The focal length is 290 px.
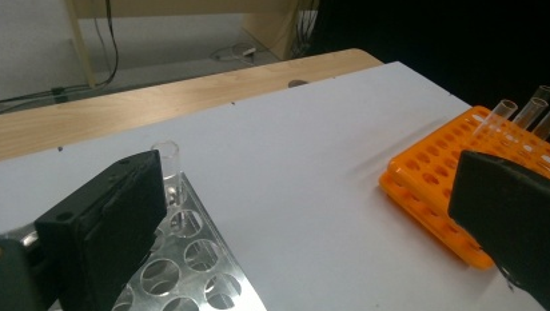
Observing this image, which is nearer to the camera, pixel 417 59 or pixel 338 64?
pixel 338 64

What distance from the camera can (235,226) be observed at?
0.26m

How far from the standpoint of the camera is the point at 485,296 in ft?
0.84

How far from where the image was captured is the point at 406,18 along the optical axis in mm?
1166

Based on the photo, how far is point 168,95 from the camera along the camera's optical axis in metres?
0.41

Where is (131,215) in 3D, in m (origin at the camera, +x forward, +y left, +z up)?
(0.072, 0.036, -0.015)

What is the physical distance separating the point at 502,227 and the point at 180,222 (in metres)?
0.15

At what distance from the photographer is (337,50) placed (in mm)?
1429

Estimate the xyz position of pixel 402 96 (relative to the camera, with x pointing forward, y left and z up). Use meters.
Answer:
(0.491, -0.217, 0.100)

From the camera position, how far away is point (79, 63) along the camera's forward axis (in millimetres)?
1570

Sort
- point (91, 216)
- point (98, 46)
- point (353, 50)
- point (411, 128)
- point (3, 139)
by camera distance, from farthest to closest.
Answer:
1. point (98, 46)
2. point (353, 50)
3. point (411, 128)
4. point (3, 139)
5. point (91, 216)

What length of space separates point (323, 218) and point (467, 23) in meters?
1.04

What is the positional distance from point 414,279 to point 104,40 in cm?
189.9

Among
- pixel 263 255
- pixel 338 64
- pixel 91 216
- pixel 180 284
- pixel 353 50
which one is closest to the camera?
pixel 91 216

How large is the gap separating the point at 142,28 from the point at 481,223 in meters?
2.27

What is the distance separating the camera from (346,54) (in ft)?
2.06

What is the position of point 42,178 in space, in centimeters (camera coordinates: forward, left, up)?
(25.9, 20.9, -2.0)

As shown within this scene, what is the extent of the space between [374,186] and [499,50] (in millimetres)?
901

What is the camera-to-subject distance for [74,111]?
0.35m

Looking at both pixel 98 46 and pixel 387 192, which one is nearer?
pixel 387 192

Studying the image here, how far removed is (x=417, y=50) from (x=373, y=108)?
894 millimetres

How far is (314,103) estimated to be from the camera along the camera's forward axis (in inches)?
16.83

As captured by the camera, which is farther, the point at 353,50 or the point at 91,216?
the point at 353,50
